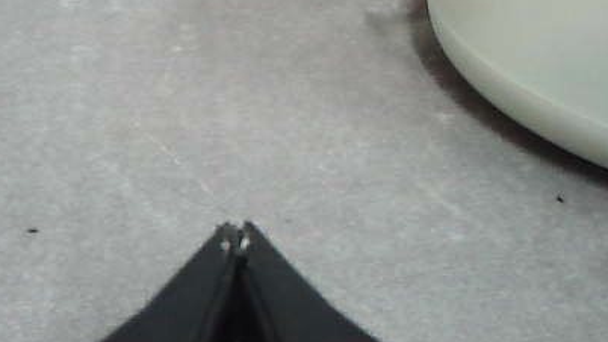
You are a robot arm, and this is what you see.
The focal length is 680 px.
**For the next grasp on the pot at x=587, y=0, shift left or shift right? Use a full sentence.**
To line up with the pot at x=587, y=0, the gripper must shift right.

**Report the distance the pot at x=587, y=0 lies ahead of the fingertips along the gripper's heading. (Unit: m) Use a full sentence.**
Ignoring sideways offset, the pot at x=587, y=0 is ahead of the fingertips along the gripper's axis by 0.142 m.

